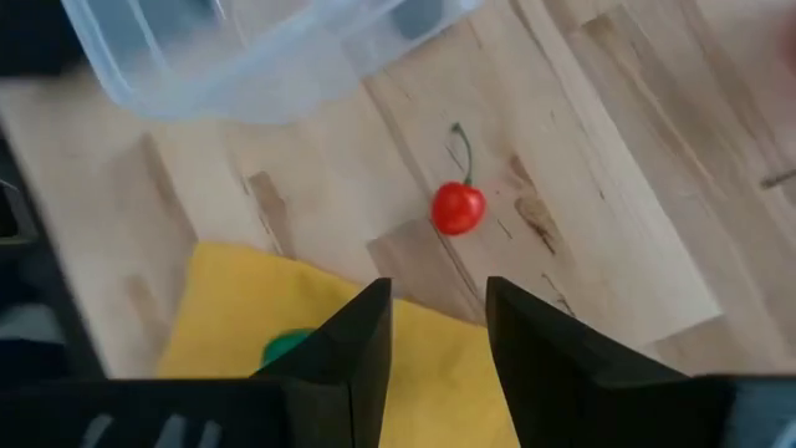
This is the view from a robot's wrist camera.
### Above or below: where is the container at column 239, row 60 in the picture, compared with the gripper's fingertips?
above

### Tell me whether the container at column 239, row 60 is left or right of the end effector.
left

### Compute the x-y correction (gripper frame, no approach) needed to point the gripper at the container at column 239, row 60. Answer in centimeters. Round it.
7 to the left, then 6 up

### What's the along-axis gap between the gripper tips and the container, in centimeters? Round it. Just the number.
5

